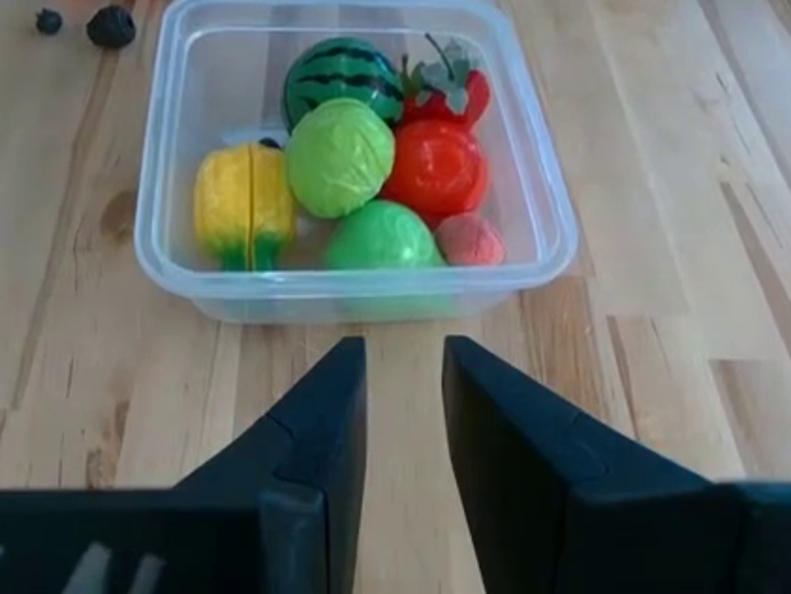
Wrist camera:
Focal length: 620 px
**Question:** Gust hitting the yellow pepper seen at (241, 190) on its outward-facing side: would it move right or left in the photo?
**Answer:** Right.

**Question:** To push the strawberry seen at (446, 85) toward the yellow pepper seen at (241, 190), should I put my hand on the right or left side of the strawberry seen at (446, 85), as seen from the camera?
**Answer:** Right.

